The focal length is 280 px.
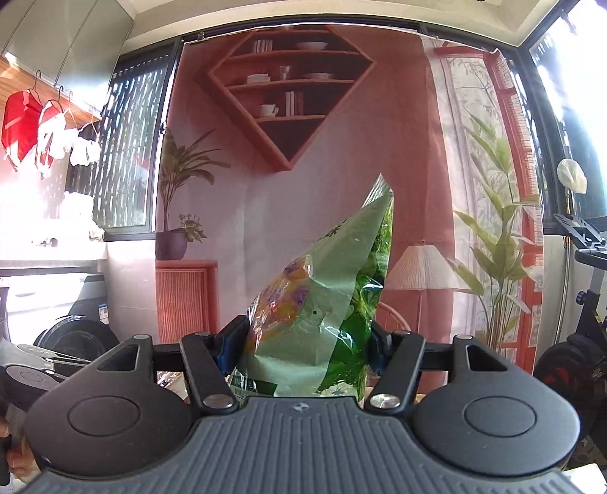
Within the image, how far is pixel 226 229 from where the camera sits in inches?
28.58

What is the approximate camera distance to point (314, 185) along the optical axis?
2.370 feet

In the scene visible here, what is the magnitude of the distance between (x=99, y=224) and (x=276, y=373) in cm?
177.4

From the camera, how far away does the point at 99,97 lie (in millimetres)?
1068

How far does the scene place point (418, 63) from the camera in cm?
71.2

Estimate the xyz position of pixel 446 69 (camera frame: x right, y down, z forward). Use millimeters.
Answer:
(485, -604, 712)

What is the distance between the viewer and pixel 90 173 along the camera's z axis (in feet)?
4.575

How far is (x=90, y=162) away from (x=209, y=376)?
63.42 inches

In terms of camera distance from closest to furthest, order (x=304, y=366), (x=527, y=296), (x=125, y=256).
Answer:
(x=304, y=366), (x=527, y=296), (x=125, y=256)

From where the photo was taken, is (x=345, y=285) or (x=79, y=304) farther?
(x=79, y=304)

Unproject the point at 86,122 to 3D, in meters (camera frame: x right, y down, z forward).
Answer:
(-1.152, -0.681, 1.071)

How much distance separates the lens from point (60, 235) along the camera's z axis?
860mm

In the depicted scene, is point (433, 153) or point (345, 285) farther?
point (433, 153)

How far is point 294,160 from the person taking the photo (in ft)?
2.381

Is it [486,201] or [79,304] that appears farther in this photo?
[79,304]

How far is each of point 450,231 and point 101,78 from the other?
1790mm

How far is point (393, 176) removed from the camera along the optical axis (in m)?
0.713

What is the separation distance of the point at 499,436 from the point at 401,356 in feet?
0.135

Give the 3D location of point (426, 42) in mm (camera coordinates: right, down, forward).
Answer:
(433, -721, 717)

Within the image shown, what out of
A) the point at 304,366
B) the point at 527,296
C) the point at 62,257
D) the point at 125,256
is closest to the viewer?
the point at 304,366

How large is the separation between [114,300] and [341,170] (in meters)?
1.136

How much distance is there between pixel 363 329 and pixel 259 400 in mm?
57

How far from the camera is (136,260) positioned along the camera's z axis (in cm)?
110.0
